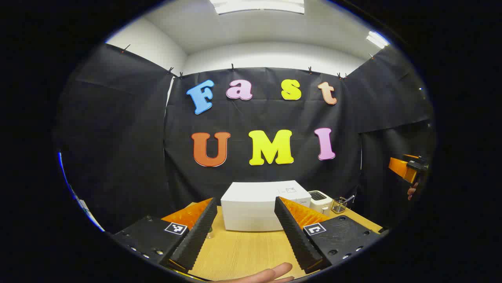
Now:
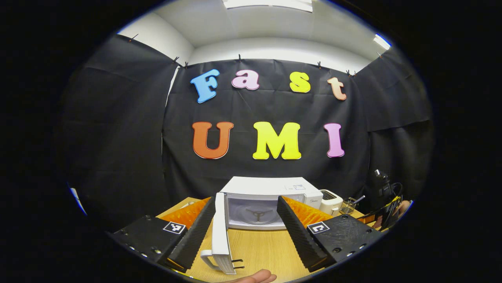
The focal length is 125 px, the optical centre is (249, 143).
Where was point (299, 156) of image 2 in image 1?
[291, 160]
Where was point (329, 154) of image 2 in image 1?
[320, 157]
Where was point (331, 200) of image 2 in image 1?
[321, 200]
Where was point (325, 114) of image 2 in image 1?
[316, 119]
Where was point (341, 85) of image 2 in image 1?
[331, 89]
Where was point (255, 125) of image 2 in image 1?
[250, 133]
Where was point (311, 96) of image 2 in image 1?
[302, 102]
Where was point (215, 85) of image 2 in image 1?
[210, 96]
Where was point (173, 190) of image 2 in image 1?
[178, 198]
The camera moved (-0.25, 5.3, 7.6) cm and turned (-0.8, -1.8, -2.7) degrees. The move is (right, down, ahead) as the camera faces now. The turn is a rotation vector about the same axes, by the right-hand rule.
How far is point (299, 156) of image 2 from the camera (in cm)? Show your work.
Match in image 1: (291, 160)
Lens distortion: small
Corrected for the turn = (291, 160) rotated by (0.8, 1.8, 2.7) degrees = (295, 160)
Parallax in x = 295 - 299 = -4 px, too small to triangulate
Depth by eye ≈ 83.5 cm
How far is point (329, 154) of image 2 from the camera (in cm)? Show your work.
Match in image 1: (320, 157)
Lens distortion: too large to triangulate
Depth by eye ≈ 79.1 cm
